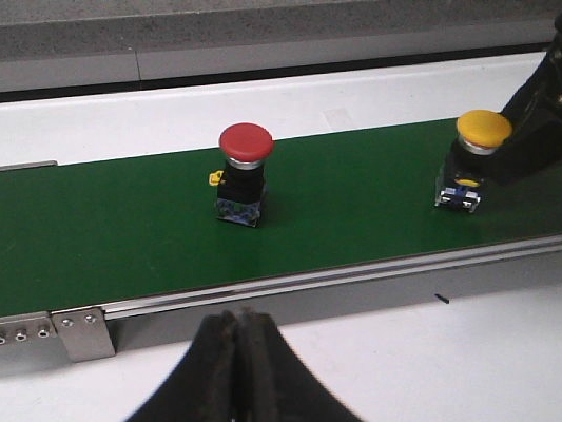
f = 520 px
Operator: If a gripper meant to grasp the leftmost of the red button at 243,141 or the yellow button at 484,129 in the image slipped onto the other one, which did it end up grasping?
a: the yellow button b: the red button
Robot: a: the yellow button
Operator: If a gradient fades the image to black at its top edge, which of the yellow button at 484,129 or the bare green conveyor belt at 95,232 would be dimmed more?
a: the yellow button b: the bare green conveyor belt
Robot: a: the yellow button
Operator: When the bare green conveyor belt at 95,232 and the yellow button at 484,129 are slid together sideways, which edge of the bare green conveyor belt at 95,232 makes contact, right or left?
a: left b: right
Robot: b: right
